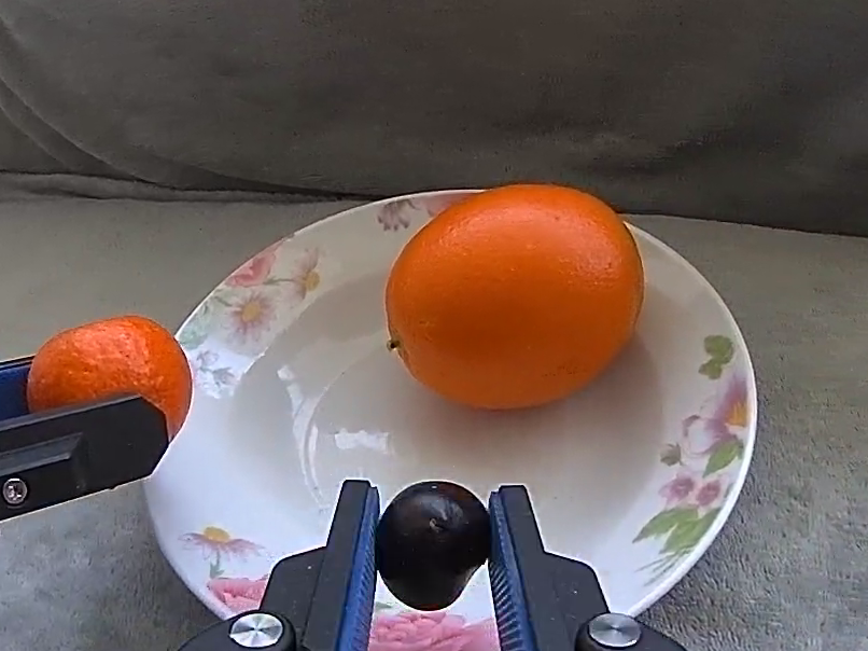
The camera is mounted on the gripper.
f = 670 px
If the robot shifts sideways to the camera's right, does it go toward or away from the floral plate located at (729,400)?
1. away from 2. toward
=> 2. toward
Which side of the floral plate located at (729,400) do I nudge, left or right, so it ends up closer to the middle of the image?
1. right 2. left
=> 1. right
